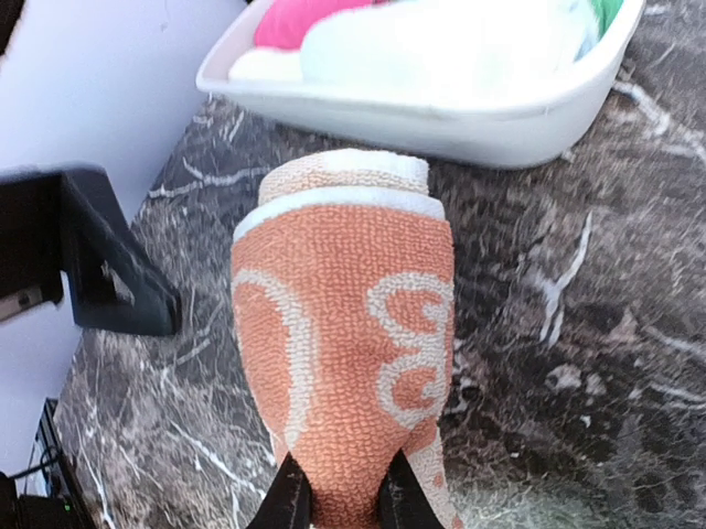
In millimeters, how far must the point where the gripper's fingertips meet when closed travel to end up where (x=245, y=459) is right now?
153

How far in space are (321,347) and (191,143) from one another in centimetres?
43.7

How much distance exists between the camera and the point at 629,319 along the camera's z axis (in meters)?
0.137

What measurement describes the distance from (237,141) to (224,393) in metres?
0.253

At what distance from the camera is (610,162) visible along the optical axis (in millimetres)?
166

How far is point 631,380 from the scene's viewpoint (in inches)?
4.99

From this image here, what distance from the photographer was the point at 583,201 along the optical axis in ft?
0.552

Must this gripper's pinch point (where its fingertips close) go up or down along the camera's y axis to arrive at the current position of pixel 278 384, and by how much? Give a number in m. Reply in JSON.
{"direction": "up", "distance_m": 0.027}

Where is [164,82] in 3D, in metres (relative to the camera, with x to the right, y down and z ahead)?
(-0.258, -0.266, 0.463)

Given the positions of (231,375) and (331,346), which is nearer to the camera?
(331,346)

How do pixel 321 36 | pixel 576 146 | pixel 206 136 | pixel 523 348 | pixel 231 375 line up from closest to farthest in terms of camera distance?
pixel 523 348
pixel 576 146
pixel 321 36
pixel 231 375
pixel 206 136

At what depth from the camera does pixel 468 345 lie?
0.574 feet

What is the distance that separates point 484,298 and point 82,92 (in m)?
0.518

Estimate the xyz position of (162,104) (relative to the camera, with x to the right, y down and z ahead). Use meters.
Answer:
(-0.260, -0.233, 0.471)

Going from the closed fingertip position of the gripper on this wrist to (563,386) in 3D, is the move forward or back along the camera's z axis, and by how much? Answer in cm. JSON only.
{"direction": "forward", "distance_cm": 5.0}

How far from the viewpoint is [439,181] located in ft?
0.724

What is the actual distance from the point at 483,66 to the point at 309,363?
0.137 m

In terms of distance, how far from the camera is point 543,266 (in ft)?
0.555

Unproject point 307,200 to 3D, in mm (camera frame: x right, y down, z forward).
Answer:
(-8, -15, 87)

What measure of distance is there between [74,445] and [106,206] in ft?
1.340

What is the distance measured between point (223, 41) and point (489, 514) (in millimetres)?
427

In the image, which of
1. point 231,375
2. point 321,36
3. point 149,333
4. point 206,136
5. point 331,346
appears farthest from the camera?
point 206,136

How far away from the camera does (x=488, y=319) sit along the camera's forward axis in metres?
0.175

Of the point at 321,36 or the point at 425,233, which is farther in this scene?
the point at 321,36

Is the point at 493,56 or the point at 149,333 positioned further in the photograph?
the point at 493,56

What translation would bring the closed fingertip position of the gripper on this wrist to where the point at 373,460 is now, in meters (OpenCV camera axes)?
(0.006, -0.012, -0.024)

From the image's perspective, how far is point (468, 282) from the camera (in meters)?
0.187
